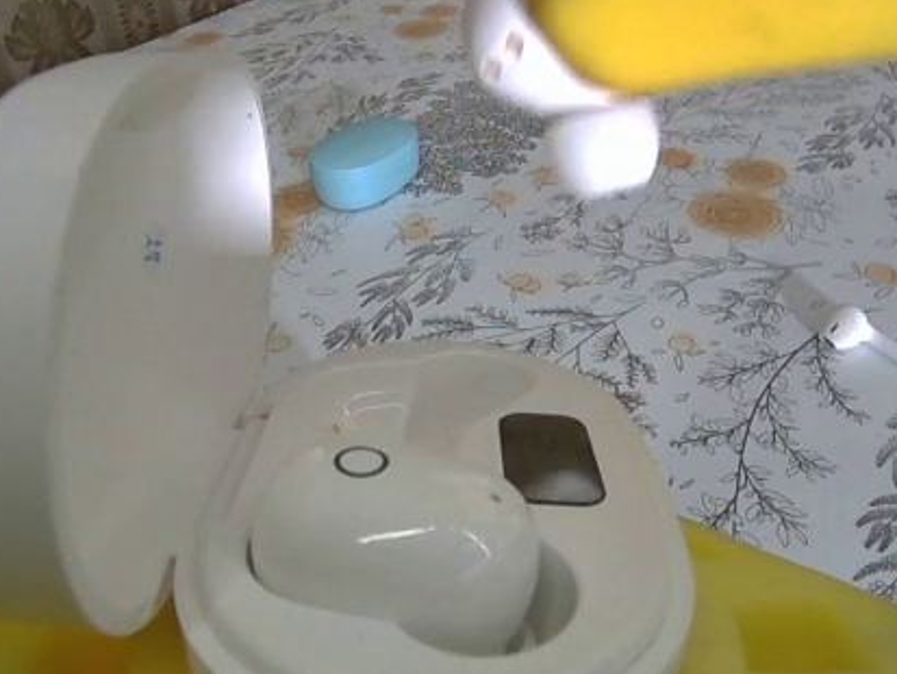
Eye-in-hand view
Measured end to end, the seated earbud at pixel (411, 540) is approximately 2.0 centimeters.
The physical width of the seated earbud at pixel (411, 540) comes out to 1.3 centimeters.
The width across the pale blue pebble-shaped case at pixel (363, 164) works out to 5.3 centimeters.
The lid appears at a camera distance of 5.6 centimeters.
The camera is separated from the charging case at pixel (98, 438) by 5.6 centimeters.
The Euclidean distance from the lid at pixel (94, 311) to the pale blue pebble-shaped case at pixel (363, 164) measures 33.4 centimeters.
